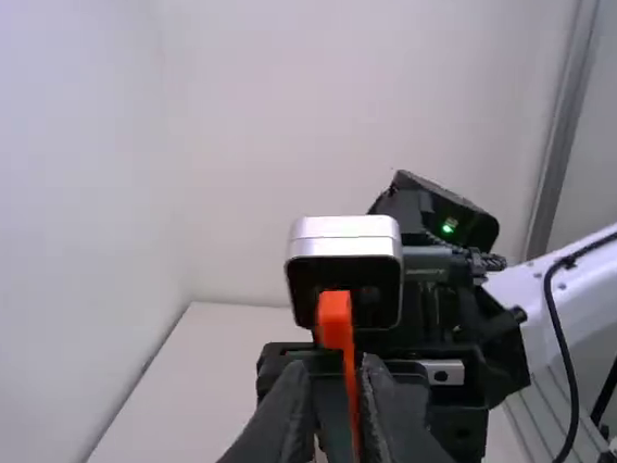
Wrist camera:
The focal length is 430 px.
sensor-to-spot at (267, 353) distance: 20 cm
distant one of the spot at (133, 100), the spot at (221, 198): the spot at (221, 198)
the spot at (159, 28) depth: 82 cm
